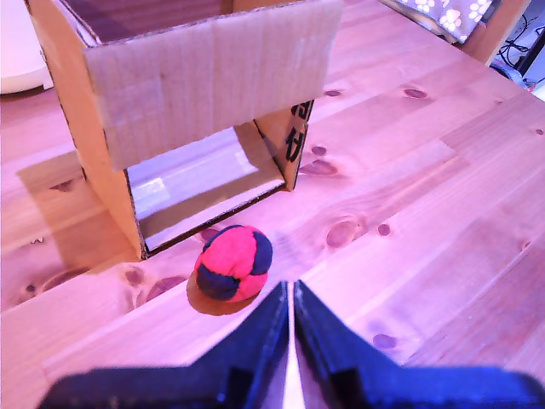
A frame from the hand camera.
[request] Assess if the point at <88, 238> is at a larger distance from the camera than the dice tower at <213, 77>.
[reply] yes
[request] Which is closer to where the photo was taken from, the point at <182, 66> or the footbag at <234, 262>?
[reply] the point at <182, 66>
[request] how far away is the point at <175, 362> from the camera in this shot
No need to be exact.
[reply] 253 millimetres
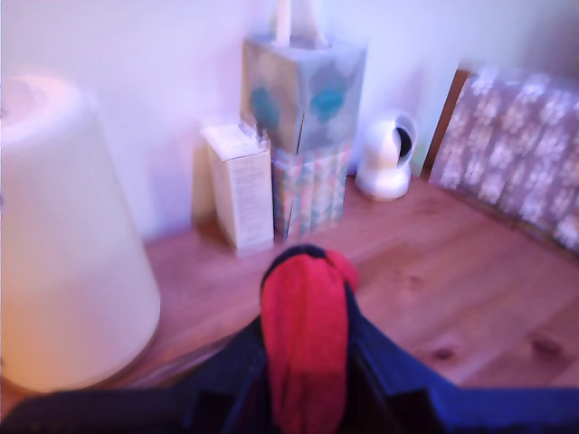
[request] Assess if the point at <50, 249> is at a larger distance from the camera than the footbag at <305, 330>.
[reply] yes
[request] Which is closer to where the photo was taken from, the point at <289, 36> or the point at <516, 83>?
[reply] the point at <289, 36>
[request] how far away is the point at <406, 396> from the camera in this shot
No need to be exact.
[reply] 62 millimetres
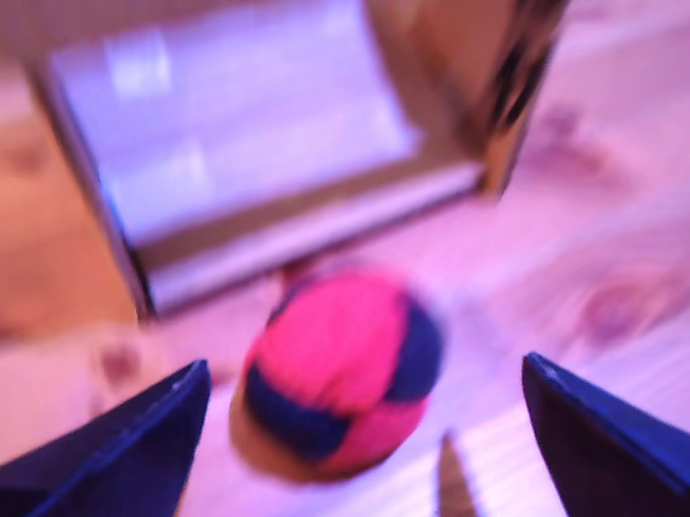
[request] Which is closer to where the photo was taken from, the point at <483, 242> or the point at <85, 350>?
[reply] the point at <85, 350>
[request] how far away is the point at <270, 264> from the camera in this shot
No need to be exact.
[reply] 182 millimetres
